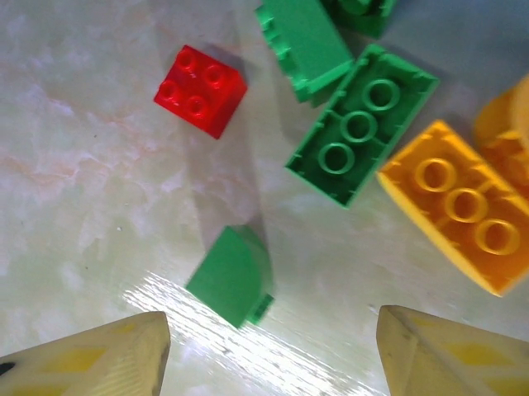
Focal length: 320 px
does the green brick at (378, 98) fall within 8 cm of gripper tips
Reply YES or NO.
NO
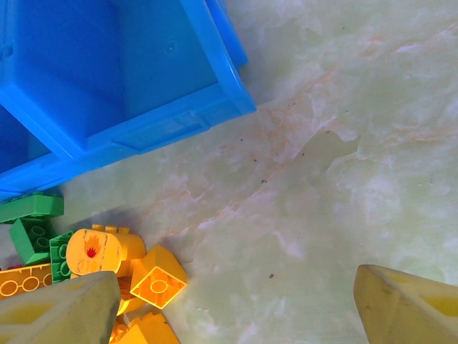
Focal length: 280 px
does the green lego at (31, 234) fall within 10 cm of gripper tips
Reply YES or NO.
NO
